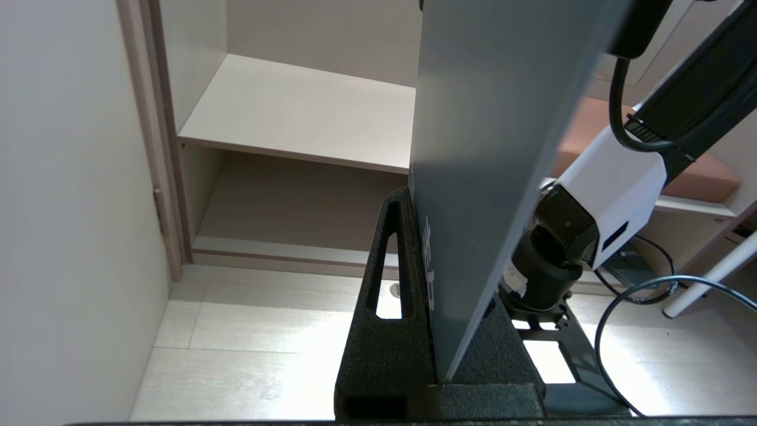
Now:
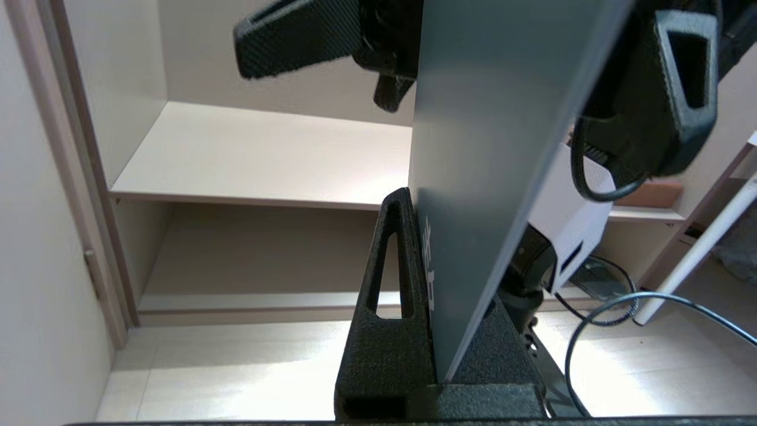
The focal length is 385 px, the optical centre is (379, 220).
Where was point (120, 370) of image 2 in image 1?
[176, 300]
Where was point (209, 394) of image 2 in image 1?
[252, 330]
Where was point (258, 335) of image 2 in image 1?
[297, 283]
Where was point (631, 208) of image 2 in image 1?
[680, 199]
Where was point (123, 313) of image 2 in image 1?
[180, 249]
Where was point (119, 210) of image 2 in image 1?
[183, 154]
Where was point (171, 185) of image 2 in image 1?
[231, 135]
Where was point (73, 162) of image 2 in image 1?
[150, 106]
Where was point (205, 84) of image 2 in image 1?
[264, 39]
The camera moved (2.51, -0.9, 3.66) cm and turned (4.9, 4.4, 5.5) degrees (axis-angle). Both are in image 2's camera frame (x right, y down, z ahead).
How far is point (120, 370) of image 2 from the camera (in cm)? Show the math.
Same point in image 1: (176, 300)
Lens distortion: small
Without the rotation = (176, 300) rotated by (-4.9, -4.4, -5.5) degrees = (142, 362)
Parallax in x = 142 - 120 = 22 px
Pixels from centre = 142 - 379 = -237 px
Depth = (focal length × move right - pixels from centre × move ahead) / parallax = (385 × 2.51 - (-237) × 3.66) / 22 = (966.35 - (-867.42)) / 22 = 1833.77 / 22 = 83.4 cm
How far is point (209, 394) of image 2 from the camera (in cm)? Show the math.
Same point in image 1: (252, 330)
Lens distortion: small
Without the rotation = (252, 330) rotated by (-4.9, -4.4, -5.5) degrees = (227, 384)
Parallax in x = 227 - 209 = 18 px
Pixels from centre = 227 - 379 = -152 px
Depth = (focal length × move right - pixels from centre × move ahead) / parallax = (385 × 2.51 - (-152) × 3.66) / 18 = (966.35 - (-556.32)) / 18 = 1522.67 / 18 = 84.6 cm
